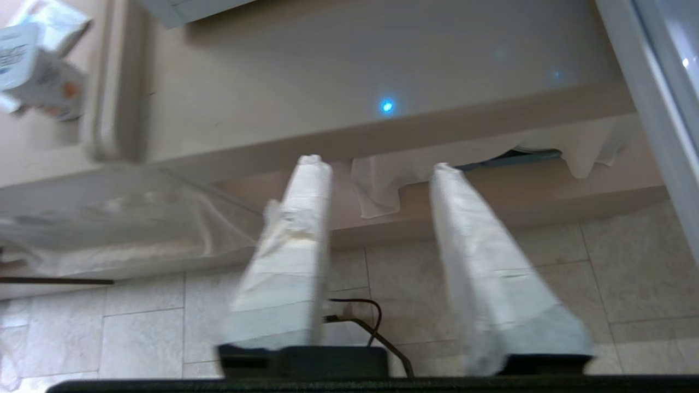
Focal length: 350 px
| depth to pixel (353, 45) | 303 mm. |
| estimated depth of pixel (569, 289) | 982 mm. |
| which farther pixel (322, 135) vs pixel (649, 65) | Pixel (322, 135). |
| pixel (208, 305) depth (from camera) | 1174 mm. |
| nearer the camera, pixel (603, 98) or pixel (74, 112) | Pixel (603, 98). |
